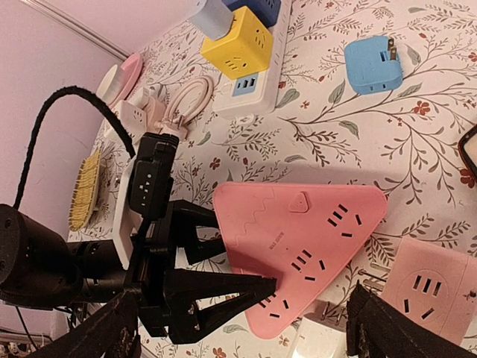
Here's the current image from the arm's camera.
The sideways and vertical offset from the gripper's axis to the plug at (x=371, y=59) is thirteen centimetres right and ten centimetres up.
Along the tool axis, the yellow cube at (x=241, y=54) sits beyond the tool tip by twenty-three centimetres.
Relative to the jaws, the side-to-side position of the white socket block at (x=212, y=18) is three centimetres left.
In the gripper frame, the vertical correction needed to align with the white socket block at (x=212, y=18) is fourteen centimetres up.
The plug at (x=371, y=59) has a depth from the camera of twenty-one centimetres.
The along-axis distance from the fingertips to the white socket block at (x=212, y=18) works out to twenty-one centimetres.
